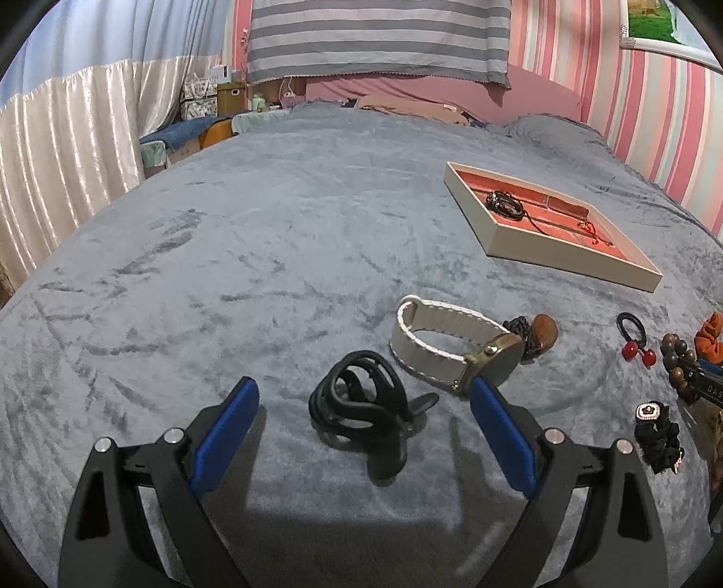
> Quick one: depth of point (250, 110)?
65.0 inches
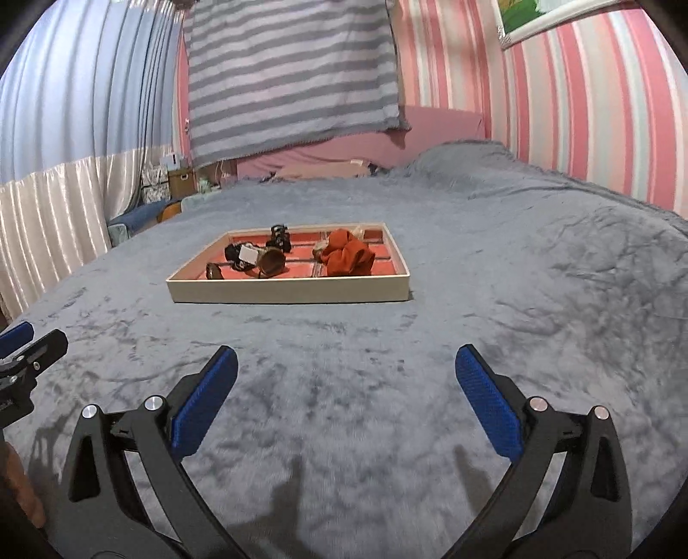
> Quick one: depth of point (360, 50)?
56.9 inches
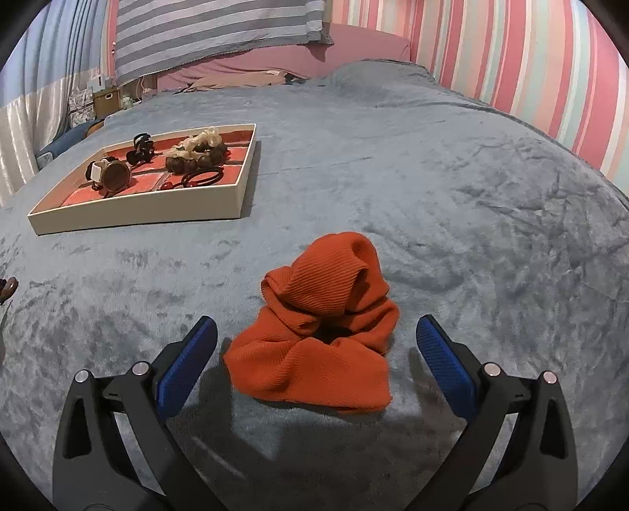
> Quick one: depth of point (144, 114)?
27.2 inches
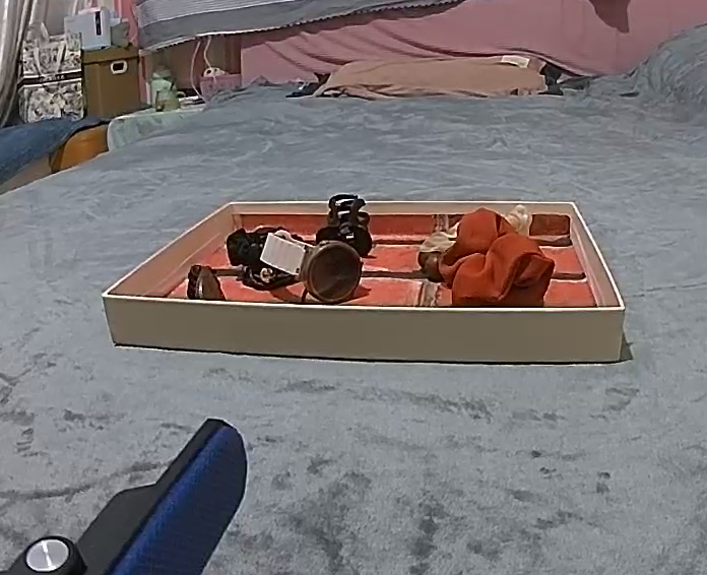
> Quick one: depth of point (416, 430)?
11.8 inches
